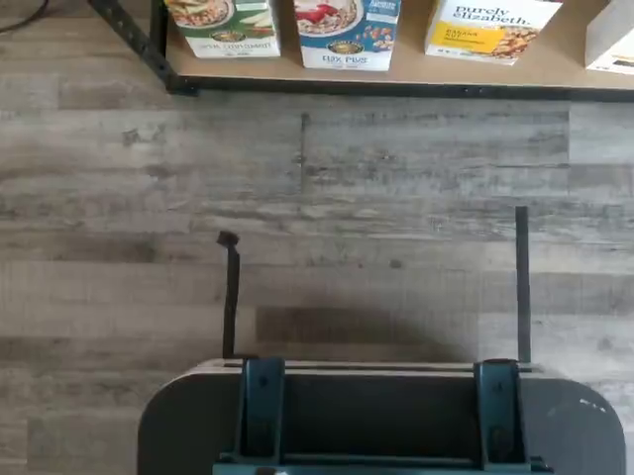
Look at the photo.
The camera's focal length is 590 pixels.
The spot at column 175, row 215 lies at roughly 97.1 cm from the camera.
Depth-wise, of the spot at column 424, row 405 and the spot at column 438, row 18, the nearer is the spot at column 424, row 405.
Of the pair the spot at column 373, row 247 and the spot at column 546, row 437, the one farther out is the spot at column 373, row 247.
